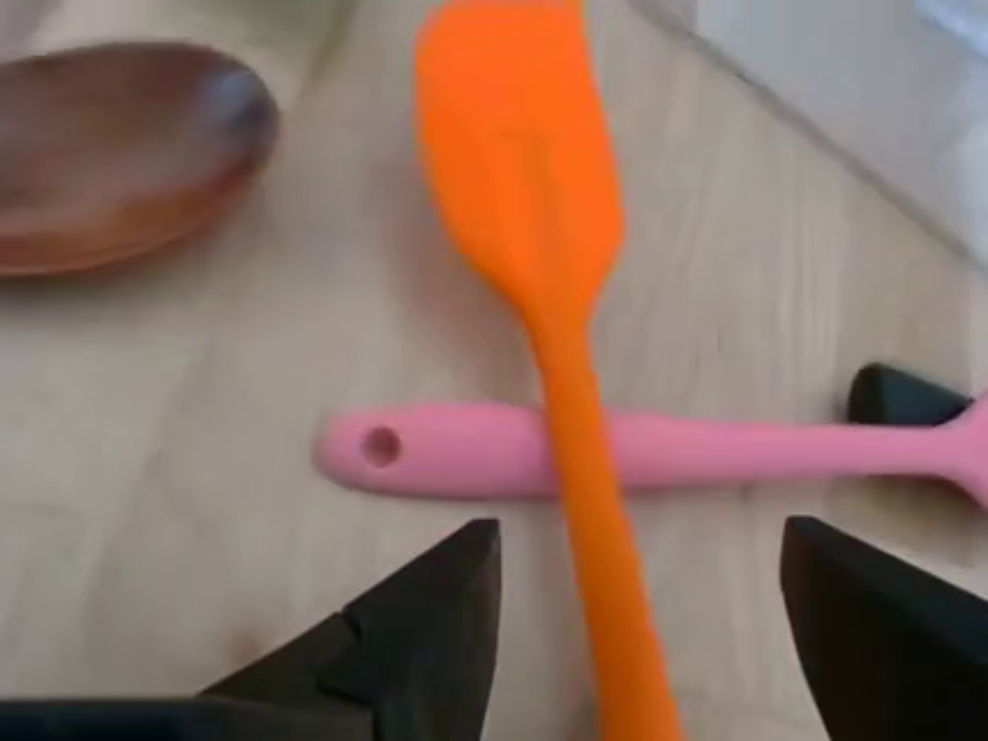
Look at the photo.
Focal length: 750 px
How far ahead of the fingertips, along the gripper's axis, is the brown spoon @ (45, 158)?
about 0.031 meters

How far ahead of the fingertips, along the gripper's axis, is the pink spatula @ (751, 444)?
about 0.052 meters

What's the sideways correction so the jaws line up with the brown spoon @ (45, 158)?
left 0.096 meters

From the jaws, how far left or right is the pink spatula @ (751, 444)?
right 0.029 meters

